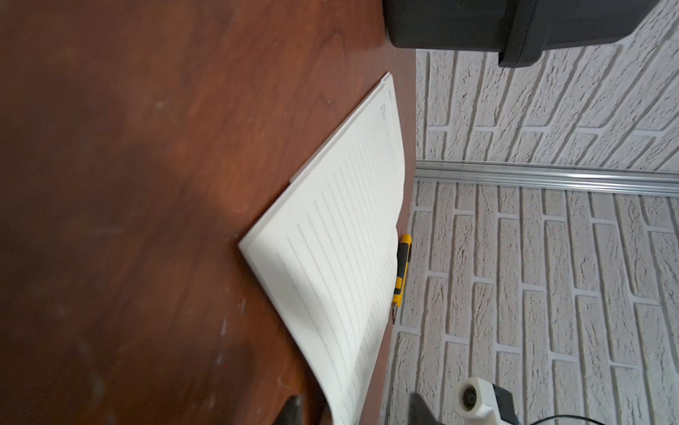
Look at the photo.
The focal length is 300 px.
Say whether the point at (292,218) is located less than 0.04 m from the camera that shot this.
no
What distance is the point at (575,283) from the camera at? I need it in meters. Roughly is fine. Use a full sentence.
The range from the camera to the point at (575,283) is 0.54 m.
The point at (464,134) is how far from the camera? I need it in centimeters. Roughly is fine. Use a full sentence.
From where the picture was taken, the point at (464,134) is about 64 cm away.
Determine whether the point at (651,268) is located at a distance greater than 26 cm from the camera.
yes
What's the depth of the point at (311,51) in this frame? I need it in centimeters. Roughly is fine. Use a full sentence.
In camera coordinates, the point at (311,51) has a depth of 12 cm.
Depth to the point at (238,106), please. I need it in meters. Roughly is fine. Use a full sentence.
From where the picture was taken, the point at (238,106) is about 0.08 m away.
